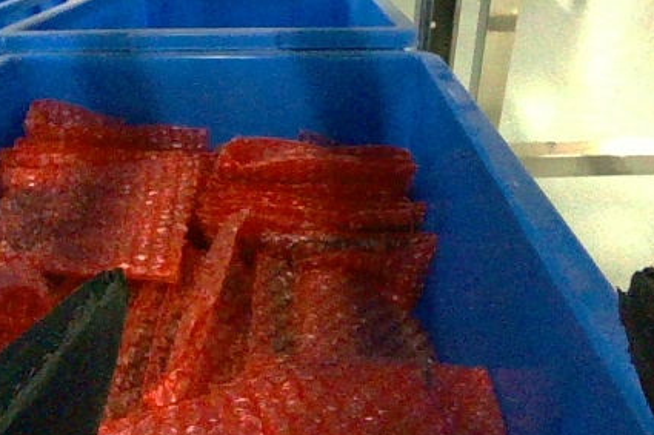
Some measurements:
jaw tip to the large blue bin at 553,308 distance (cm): 13
